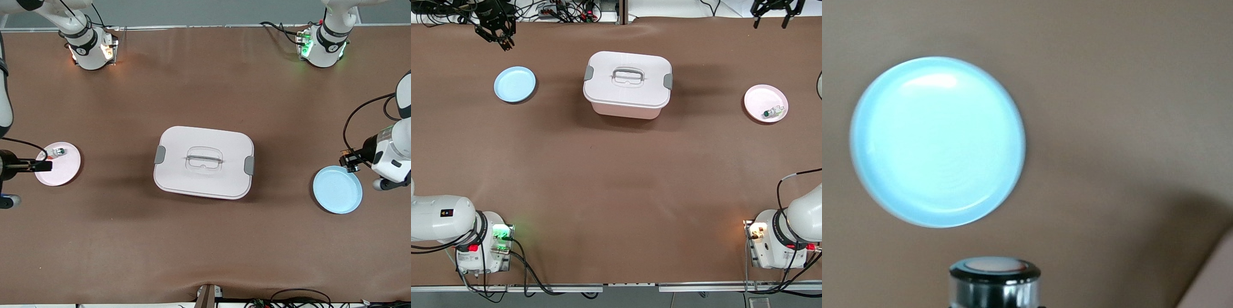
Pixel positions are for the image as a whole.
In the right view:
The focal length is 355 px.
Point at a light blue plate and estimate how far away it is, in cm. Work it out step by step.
Pixel: (938, 139)
Opposite edges: (860, 181), (1014, 103)
Span in pixels = √((1014 - 860)² + (181 - 103)²) = 173 px
True span ≈ 19.0 cm
Depth = focal length × true span / span in pixels = 355 × 19.0 / 173 = 39.0 cm
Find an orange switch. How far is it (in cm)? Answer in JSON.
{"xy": [993, 282], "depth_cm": 12.7}
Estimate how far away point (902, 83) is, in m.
0.375
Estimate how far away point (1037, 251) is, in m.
0.445
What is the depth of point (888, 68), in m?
0.377
